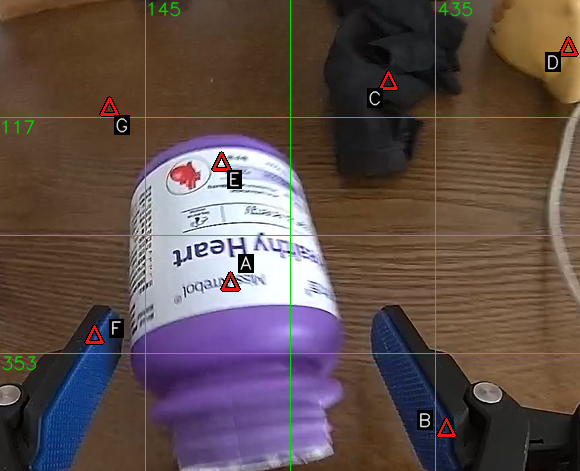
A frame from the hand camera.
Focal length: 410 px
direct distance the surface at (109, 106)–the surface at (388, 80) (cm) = 17.6
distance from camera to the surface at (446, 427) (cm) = 7.1
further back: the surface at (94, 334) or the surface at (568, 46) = surface at (568, 46)
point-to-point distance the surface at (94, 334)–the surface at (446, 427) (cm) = 8.5
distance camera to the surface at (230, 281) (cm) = 9.9
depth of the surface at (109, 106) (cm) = 24.5
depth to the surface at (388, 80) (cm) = 19.7
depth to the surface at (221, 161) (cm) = 12.1
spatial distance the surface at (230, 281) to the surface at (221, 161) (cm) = 4.0
